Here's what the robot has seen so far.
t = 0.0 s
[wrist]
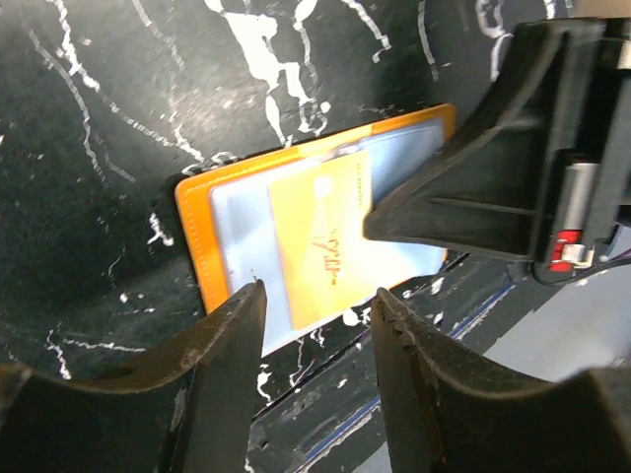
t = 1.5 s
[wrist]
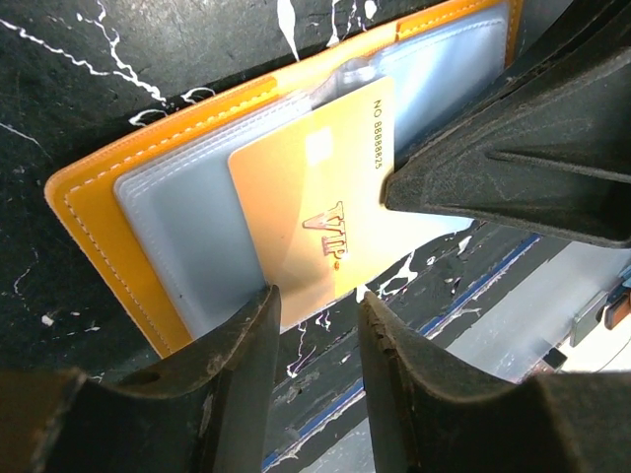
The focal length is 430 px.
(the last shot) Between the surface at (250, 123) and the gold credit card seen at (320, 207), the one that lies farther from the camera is the gold credit card seen at (320, 207).
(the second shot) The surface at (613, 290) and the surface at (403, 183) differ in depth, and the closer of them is the surface at (403, 183).
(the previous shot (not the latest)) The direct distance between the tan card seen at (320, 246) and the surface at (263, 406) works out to 4.2 inches.
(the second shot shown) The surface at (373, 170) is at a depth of 5.5 inches.
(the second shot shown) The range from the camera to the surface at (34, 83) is 3.2 inches.
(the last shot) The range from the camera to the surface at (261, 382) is 4.3 inches.
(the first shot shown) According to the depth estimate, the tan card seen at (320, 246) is 8.4 inches from the camera.
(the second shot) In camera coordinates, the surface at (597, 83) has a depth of 4.6 inches.
